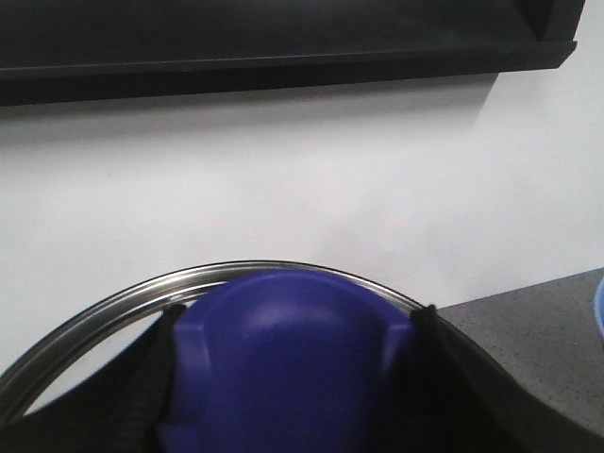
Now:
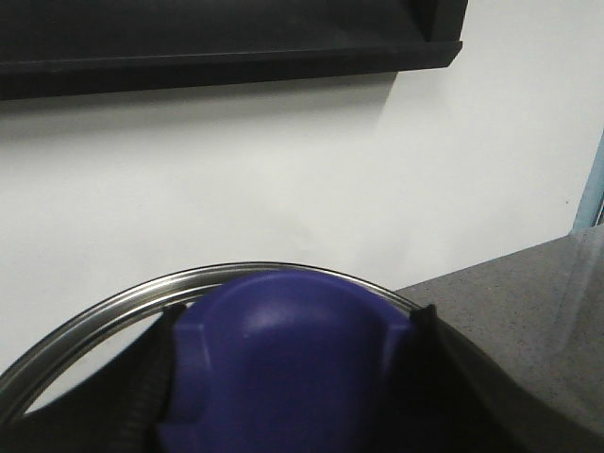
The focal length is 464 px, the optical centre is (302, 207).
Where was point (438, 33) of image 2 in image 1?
[551, 33]
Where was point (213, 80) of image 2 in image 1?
[323, 81]
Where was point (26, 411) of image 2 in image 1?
on the gripper
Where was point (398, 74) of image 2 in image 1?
[499, 75]
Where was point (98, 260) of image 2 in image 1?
[198, 250]
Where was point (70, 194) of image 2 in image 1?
[179, 188]
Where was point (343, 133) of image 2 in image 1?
[438, 135]
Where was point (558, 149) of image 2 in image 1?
out of view
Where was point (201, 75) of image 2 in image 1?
[313, 75]
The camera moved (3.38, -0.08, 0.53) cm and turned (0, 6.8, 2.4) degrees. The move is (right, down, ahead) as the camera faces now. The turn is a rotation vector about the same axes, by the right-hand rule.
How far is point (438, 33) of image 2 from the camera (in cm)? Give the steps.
Same point in image 1: (551, 33)
Lens distortion: small
With the camera's turn undone = (551, 33) rotated by (0, -6.8, -2.4) degrees = (477, 34)
Parallax in x = 477 - 438 = 39 px
Pixels from centre = 477 - 302 = 175 px
Depth = (focal length * move right - pixels from centre * move ahead) / parallax = (464 * 3.38 - 175 * 0.53) / 39 = (1568.32 - 92.75) / 39 = 1475.57 / 39 = 37.8 cm
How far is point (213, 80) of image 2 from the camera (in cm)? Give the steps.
Same point in image 1: (323, 81)
Lens distortion: small
With the camera's turn undone = (323, 81) rotated by (0, -6.8, -2.4) degrees = (263, 81)
Parallax in x = 263 - 213 = 50 px
Pixels from centre = 263 - 302 = -39 px
Depth = (focal length * move right - pixels from centre * move ahead) / parallax = (464 * 3.38 - (-39) * 0.53) / 50 = (1568.32 - (-20.67)) / 50 = 1588.99 / 50 = 31.8 cm
